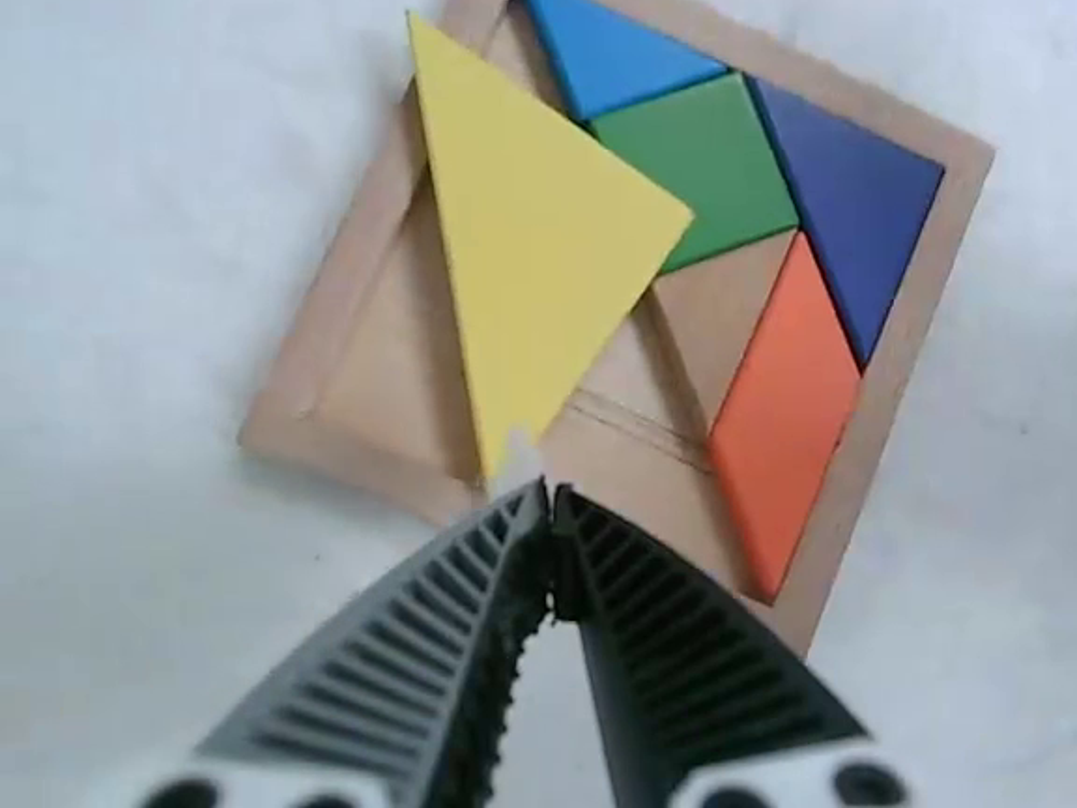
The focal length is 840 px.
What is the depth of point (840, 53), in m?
0.19
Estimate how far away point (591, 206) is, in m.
0.17
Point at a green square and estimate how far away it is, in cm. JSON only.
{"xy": [703, 163], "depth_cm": 17.4}
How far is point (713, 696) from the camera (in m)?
0.09
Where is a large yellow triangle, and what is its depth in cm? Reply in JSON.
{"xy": [531, 245], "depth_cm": 16.3}
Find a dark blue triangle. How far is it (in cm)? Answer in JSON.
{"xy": [853, 210], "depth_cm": 17.7}
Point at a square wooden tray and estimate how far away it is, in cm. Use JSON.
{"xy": [374, 367], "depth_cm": 16.5}
